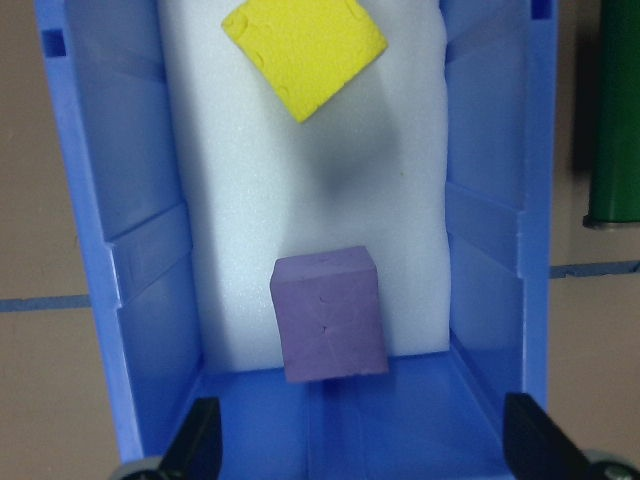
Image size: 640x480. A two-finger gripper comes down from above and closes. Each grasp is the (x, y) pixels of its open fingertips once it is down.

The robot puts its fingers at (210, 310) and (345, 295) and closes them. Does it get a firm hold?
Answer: No

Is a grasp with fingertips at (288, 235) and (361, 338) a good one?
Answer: No

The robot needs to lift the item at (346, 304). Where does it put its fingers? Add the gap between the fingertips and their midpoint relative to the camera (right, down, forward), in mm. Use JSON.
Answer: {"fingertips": [[264, 317], [393, 299]], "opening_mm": 79, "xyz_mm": [3, 41, 281]}

